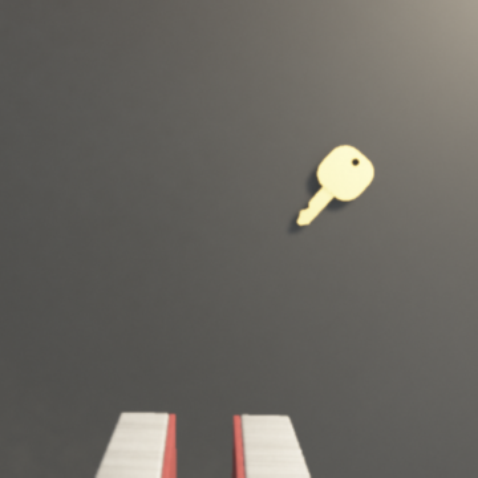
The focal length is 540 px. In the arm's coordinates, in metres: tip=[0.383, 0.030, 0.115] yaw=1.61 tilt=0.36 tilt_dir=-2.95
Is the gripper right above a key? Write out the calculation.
Key: pixel (339, 179)
Where the gripper would land: (229, 327)
Error right in the image ≈ 0.052 m
Error up in the image ≈ 0.072 m
Image right, in the arm's axes = (cos(yaw), sin(yaw)) = (cos(1.61), sin(1.61)) = (-0.039, 0.999)
Image up, in the arm's axes = (-sin(yaw), cos(yaw)) = (-0.999, -0.039)
Move = error right × image right + error up × image up = 0.052 × (-0.039, 0.999) + 0.072 × (-0.999, -0.039) = (-0.074, 0.049) m
Target = tip + move = (0.383, 0.030) + (-0.074, 0.049) = (0.309, 0.079) m
Length of the move = √((-0.074)² + 0.049²) = 0.089 m
Lined up (within 0.02 m)? 0.089 ≥ 0.02, so no
